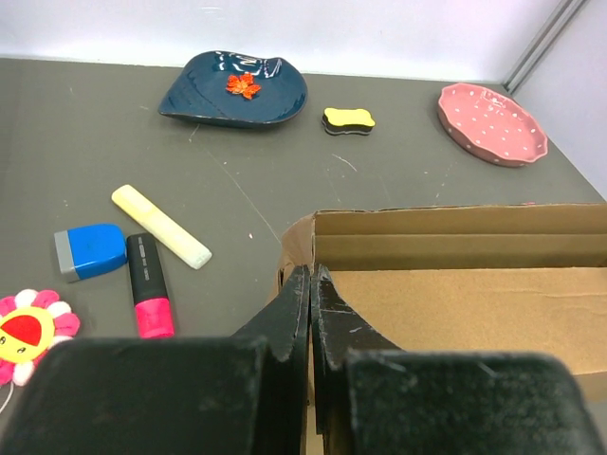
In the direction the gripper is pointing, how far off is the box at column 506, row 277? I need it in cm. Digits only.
2.9
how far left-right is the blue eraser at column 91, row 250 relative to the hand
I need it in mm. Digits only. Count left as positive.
+189
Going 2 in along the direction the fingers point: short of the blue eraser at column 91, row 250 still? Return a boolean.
true
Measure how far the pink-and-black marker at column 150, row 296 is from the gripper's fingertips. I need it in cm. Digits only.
21.4
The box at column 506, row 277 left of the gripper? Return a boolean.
false
